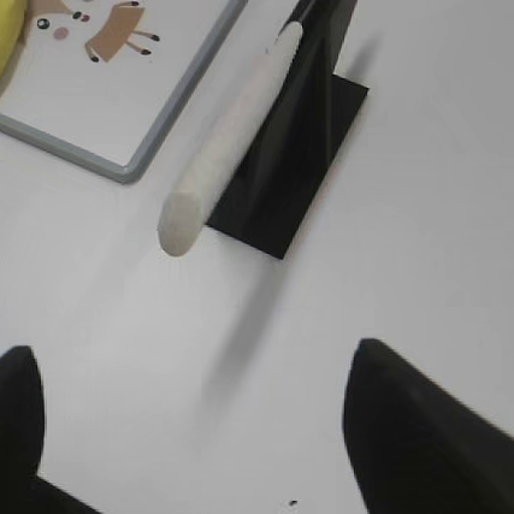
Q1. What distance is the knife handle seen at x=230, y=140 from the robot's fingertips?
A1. 0.153 metres.

